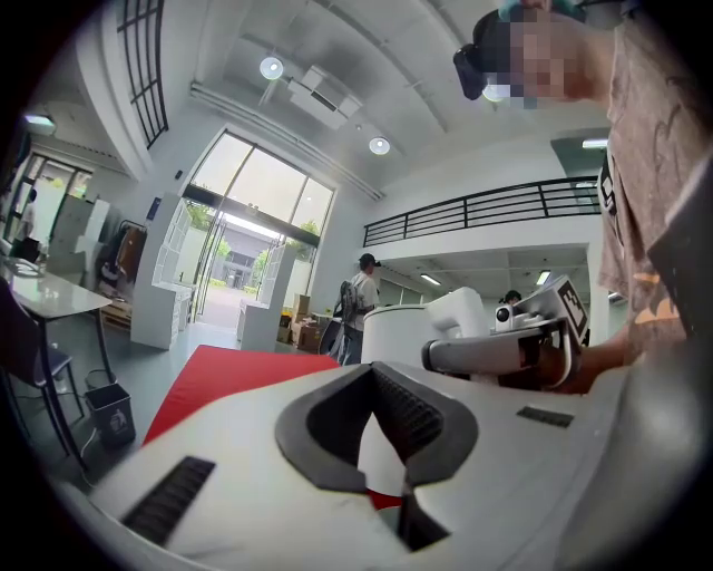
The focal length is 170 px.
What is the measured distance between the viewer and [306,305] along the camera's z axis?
320.3cm

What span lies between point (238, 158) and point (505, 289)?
24.965ft

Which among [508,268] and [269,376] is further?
[508,268]

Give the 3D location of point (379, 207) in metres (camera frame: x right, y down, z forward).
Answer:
(0.443, -2.092, 4.496)

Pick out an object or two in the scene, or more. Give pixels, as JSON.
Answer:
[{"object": "kettle", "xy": [400, 329]}]

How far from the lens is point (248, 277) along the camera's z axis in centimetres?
306.8

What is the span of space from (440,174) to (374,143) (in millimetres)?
1627

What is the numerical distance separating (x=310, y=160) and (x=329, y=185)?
816mm

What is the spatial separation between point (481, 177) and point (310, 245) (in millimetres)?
3933

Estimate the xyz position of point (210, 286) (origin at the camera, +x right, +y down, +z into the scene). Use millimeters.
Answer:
(-2946, 77, 2562)

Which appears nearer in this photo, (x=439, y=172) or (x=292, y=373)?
(x=292, y=373)

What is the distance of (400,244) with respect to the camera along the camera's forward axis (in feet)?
11.602

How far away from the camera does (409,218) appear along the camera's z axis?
3681 mm

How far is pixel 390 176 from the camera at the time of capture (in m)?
4.404

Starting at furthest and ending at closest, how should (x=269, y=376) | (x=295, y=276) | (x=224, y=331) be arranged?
(x=295, y=276), (x=224, y=331), (x=269, y=376)

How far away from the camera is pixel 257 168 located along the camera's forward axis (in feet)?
9.527

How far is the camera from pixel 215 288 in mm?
2634

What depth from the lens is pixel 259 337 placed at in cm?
212.7
